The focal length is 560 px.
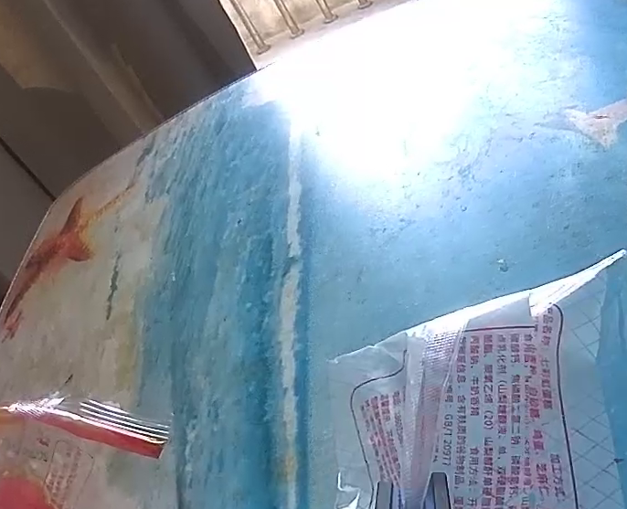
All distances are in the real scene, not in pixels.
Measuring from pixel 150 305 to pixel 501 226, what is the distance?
0.678 ft

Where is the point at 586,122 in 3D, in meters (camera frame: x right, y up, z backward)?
(0.133, 0.072, -0.257)

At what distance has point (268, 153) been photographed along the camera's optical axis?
38.7 centimetres

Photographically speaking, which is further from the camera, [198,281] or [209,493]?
[198,281]

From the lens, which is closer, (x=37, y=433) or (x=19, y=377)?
(x=37, y=433)

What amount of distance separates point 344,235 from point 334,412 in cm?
10.1

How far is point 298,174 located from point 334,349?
14.7 cm

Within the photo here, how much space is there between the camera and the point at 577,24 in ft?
1.10

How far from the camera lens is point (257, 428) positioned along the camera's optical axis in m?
0.22

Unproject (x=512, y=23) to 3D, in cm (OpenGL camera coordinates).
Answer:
(13.6, 17.6, -37.3)

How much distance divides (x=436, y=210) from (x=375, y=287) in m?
0.05

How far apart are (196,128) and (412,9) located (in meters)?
0.22

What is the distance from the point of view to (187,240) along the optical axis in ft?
1.18

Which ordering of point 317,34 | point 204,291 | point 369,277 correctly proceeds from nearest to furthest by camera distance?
point 369,277, point 204,291, point 317,34

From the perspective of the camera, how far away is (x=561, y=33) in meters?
0.33

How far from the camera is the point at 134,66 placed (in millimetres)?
1116

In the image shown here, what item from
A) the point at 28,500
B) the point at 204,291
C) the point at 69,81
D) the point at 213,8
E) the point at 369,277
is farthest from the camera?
the point at 69,81

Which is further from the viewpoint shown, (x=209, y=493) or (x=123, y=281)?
(x=123, y=281)

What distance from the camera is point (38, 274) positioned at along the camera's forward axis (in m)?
0.48

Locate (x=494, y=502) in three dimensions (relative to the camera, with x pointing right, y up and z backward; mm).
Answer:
(41, -57, -117)

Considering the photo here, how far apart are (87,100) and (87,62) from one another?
0.11m

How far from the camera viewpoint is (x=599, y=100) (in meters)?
0.27

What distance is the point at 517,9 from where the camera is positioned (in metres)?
0.39
